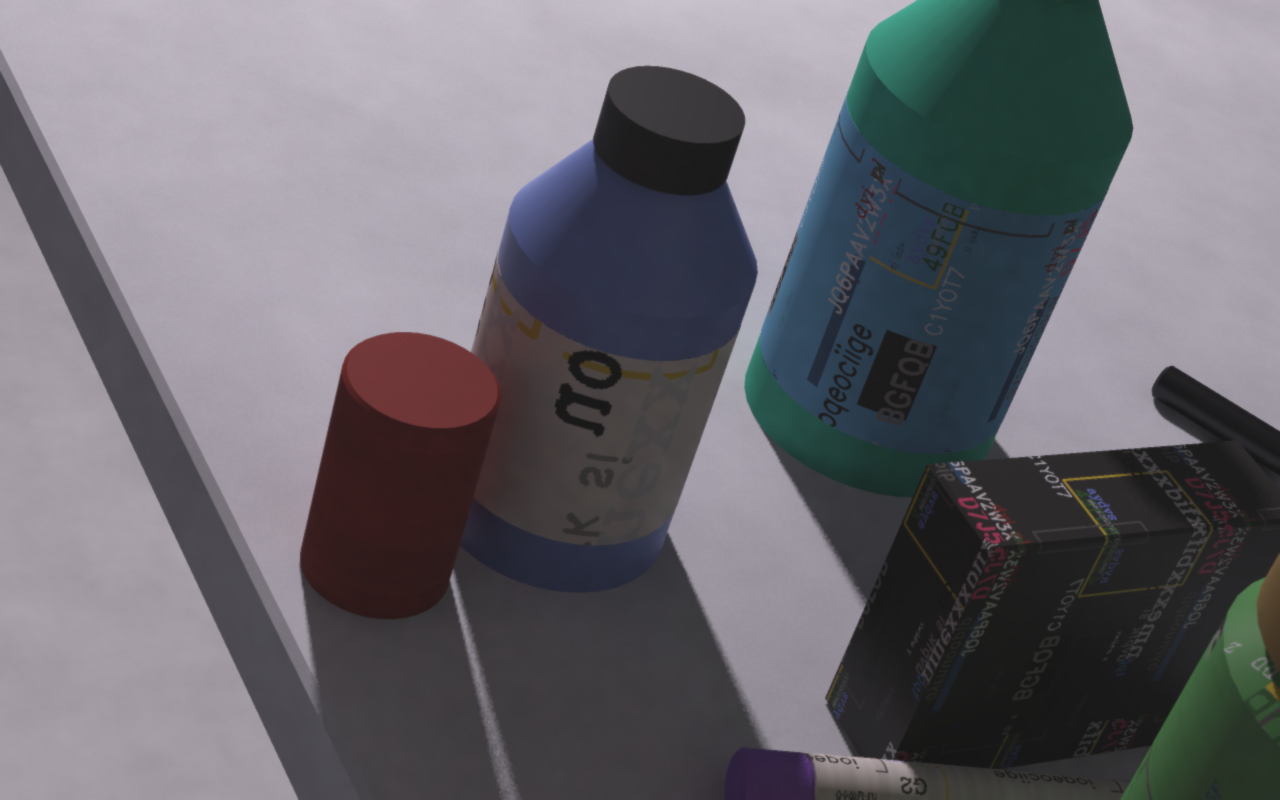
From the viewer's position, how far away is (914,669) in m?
0.472

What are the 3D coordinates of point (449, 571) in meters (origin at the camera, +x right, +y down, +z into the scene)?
(-0.042, 0.038, 0.493)

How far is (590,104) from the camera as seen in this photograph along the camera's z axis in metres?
0.694

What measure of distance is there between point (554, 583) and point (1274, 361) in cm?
27.7

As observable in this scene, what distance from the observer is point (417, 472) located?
463 millimetres

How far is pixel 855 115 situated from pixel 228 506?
0.175 meters

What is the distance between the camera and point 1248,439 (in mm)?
627

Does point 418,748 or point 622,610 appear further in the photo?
point 622,610

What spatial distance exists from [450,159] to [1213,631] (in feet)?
0.872

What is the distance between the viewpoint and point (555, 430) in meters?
0.485

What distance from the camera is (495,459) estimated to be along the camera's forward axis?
0.497 metres

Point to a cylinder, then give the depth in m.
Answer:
[398, 474], 0.463 m

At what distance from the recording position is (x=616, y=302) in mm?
464

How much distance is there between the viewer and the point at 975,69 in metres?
0.513

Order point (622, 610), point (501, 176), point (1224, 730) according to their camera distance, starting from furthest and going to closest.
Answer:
point (501, 176), point (622, 610), point (1224, 730)

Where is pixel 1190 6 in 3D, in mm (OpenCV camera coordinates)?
(218, -156, 881)

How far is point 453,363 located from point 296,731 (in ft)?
0.282

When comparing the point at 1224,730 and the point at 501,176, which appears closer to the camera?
the point at 1224,730
